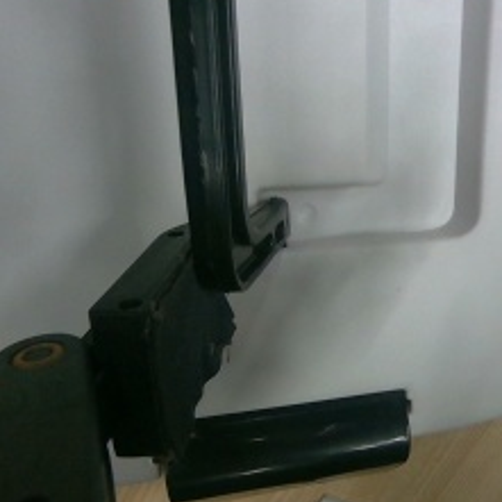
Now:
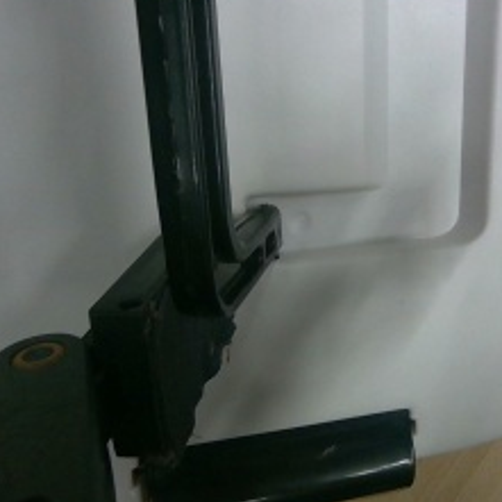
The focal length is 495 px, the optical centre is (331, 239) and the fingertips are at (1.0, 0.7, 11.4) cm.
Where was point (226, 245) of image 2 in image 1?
[241, 229]
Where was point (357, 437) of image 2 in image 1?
[356, 415]
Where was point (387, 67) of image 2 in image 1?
[388, 71]
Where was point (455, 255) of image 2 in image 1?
[450, 247]
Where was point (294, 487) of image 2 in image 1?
[297, 458]
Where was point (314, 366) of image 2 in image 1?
[316, 347]
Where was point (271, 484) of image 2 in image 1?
[275, 456]
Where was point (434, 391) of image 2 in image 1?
[430, 373]
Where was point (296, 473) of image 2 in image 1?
[299, 446]
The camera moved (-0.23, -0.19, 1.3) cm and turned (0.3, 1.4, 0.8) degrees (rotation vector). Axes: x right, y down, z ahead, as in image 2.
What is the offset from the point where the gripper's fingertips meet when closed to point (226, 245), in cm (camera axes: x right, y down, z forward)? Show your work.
In image 1: (241, 229)
Lens distortion: small
With the camera's turn undone = (241, 229) rotated by (-0.3, -1.4, -0.8) degrees = (228, 233)
Shift in y = 233 - 245 = -12 px
Pixels from centre = 233 - 239 = -6 px
Depth = (focal length * move down - pixels from centre * move ahead) / shift = (495 * (-0.19) - (-6) * 1.3) / (-12) = (-94.05 - (-7.8)) / (-12) = -86.25 / (-12) = 7.2 cm
Right of the camera = (x - centre x) * depth / focal length = (226 - 331) * 7.2 / 495 = -1.5 cm
Down from the camera = (y - centre y) * depth / focal length = (245 - 239) * 7.2 / 495 = 0.1 cm
From the fingertips = (right, down, depth) - fingertips = (-1.5, 0.1, 7.2) - (1.0, 0.7, 11.4) = (-2.5, -0.6, -4.2) cm
Would closing now pinch that exact spot? no
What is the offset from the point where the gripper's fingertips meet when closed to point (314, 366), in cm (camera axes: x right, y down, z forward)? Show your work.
In image 1: (316, 347)
Lens distortion: small
With the camera's turn undone = (316, 347) rotated by (-0.3, -1.4, -0.8) degrees = (305, 350)
Shift in y = 350 - 366 = -16 px
Pixels from centre = 350 - 239 = 111 px
Depth = (focal length * move down - pixels from centre * move ahead) / shift = (495 * (-0.19) - 111 * 1.3) / (-16) = (-94.05 - 144.3) / (-16) = -238.35 / (-16) = 14.9 cm
Right of the camera = (x - centre x) * depth / focal length = (314 - 331) * 14.9 / 495 = -0.5 cm
Down from the camera = (y - centre y) * depth / focal length = (366 - 239) * 14.9 / 495 = 3.8 cm
From the fingertips = (right, down, depth) - fingertips = (-0.5, 3.8, 14.9) - (1.0, 0.7, 11.4) = (-1.5, 3.1, 3.5) cm
Would closing now pinch that exact spot? no
